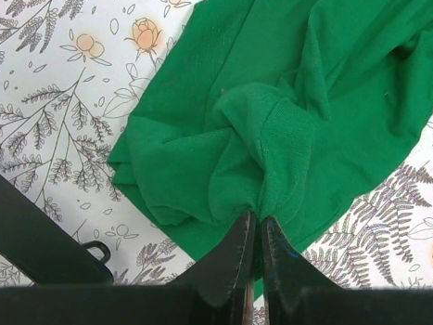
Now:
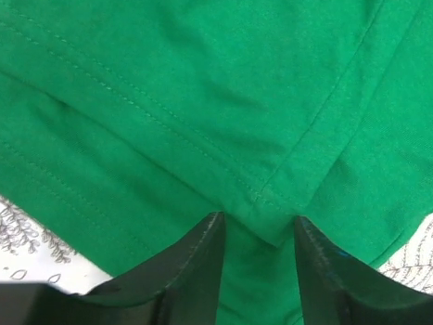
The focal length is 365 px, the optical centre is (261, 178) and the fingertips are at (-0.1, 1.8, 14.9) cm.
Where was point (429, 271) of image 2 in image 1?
[351, 238]
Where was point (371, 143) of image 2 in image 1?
[322, 152]
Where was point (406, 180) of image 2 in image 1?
[343, 175]
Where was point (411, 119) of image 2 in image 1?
[346, 139]
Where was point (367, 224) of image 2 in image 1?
[319, 202]
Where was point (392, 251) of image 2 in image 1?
[334, 220]
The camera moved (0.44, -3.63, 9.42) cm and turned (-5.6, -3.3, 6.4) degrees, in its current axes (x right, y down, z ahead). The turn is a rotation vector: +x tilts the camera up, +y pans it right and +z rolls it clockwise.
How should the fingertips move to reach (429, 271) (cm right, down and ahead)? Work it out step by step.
Match in image 1: (351, 238)
Lens distortion: small
Without the rotation = (351, 238) rotated by (5.6, 3.3, -6.4) degrees = (377, 191)
Parallax in y = 191 - 271 = -80 px
Pixels from centre = 191 - 178 = 13 px
Depth = (focal length · move down - pixels from centre · move ahead) / parallax = (365 · (-3.63) - 13 · 9.42) / (-80) = (-1324.95 - 122.46) / (-80) = -1447.41 / (-80) = 18.1 cm
Right of the camera = (x - centre x) · depth / focal length = (429 - 261) · 18.1 / 365 = 8.3 cm
Down from the camera = (y - centre y) · depth / focal length = (271 - 178) · 18.1 / 365 = 4.6 cm
From the fingertips = (right, down, depth) - fingertips = (8.3, 4.6, 18.1) - (-0.1, 1.8, 14.9) = (8.4, 2.8, 3.2) cm
Between the fingers? no
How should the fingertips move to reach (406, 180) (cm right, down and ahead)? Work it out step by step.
Match in image 1: (343, 175)
Lens distortion: small
Without the rotation = (343, 175) rotated by (5.6, 3.3, -6.4) degrees = (363, 128)
Parallax in y = 128 - 180 = -52 px
Pixels from centre = 128 - 178 = -50 px
Depth = (focal length · move down - pixels from centre · move ahead) / parallax = (365 · (-3.63) - (-50) · 9.42) / (-52) = (-1324.95 - (-471)) / (-52) = -853.95 / (-52) = 16.4 cm
Right of the camera = (x - centre x) · depth / focal length = (406 - 261) · 16.4 / 365 = 6.5 cm
Down from the camera = (y - centre y) · depth / focal length = (180 - 178) · 16.4 / 365 = 0.1 cm
From the fingertips = (right, down, depth) - fingertips = (6.5, 0.1, 16.4) - (-0.1, 1.8, 14.9) = (6.6, -1.7, 1.5) cm
Between the fingers? no
